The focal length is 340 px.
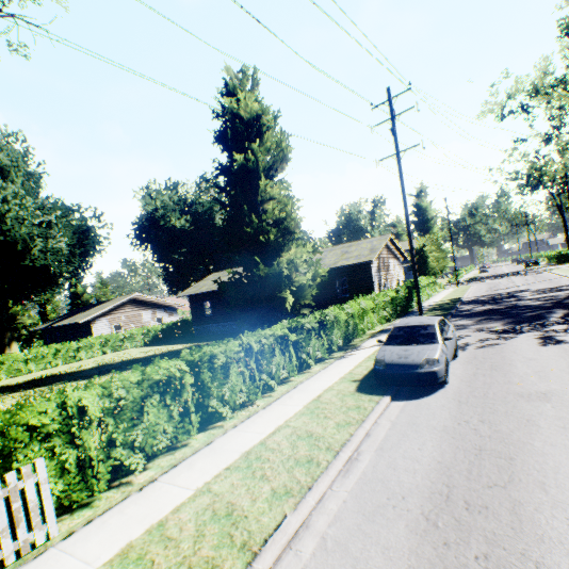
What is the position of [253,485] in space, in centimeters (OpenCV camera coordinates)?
(-54, 343, 560)

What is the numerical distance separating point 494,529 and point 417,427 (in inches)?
120

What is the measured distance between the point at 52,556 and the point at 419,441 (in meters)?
6.23

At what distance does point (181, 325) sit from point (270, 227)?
20.5 metres

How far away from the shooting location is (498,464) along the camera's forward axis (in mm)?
5308

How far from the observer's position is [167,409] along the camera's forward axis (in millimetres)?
7722

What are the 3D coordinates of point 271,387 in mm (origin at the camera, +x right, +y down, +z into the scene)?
(-441, 3378, 10925)

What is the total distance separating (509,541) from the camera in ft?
12.4

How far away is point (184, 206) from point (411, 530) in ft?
173

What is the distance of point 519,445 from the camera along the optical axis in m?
5.73

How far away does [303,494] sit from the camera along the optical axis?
16.8 feet

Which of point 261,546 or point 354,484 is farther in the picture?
point 354,484

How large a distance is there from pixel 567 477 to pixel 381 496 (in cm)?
261

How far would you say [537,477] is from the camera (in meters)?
4.82

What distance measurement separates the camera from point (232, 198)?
26.6 metres

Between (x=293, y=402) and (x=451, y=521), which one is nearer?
(x=451, y=521)

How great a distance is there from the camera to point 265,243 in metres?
24.7

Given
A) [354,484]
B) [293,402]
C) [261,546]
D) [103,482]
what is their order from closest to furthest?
[261,546] → [354,484] → [103,482] → [293,402]

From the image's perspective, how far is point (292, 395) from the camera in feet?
33.4

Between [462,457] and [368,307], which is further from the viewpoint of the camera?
[368,307]

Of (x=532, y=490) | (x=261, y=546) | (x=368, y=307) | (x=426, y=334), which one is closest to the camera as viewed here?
(x=261, y=546)

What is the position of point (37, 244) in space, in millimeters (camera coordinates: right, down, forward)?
(-22358, -3531, 31017)

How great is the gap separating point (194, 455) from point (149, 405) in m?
1.45
